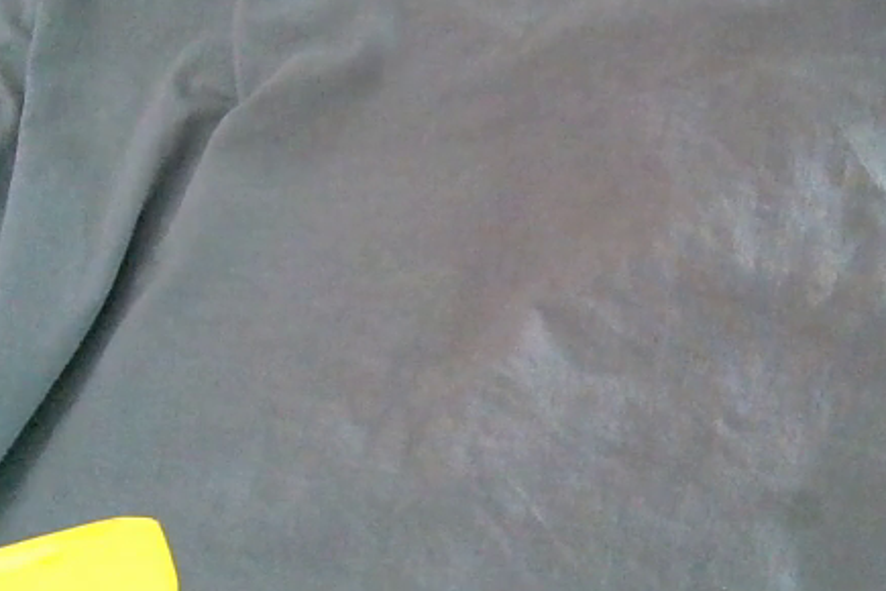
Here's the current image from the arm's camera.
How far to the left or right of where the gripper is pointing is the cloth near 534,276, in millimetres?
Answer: From here, 11 mm left.
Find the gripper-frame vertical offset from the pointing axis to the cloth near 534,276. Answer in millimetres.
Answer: The gripper should go 58 mm down.
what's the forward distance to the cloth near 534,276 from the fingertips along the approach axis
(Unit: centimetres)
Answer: Looks like 18.3 cm.
